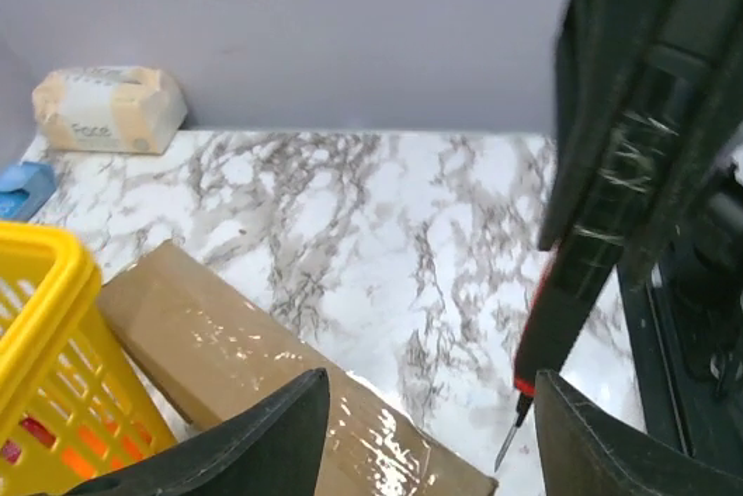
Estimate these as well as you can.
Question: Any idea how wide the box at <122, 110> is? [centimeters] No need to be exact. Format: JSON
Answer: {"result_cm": 10}

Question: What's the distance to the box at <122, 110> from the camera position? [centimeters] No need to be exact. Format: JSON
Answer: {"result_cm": 62}

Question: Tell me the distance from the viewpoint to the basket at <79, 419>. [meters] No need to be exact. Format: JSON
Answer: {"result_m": 0.31}

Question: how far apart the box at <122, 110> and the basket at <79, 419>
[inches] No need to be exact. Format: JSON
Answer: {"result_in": 18}

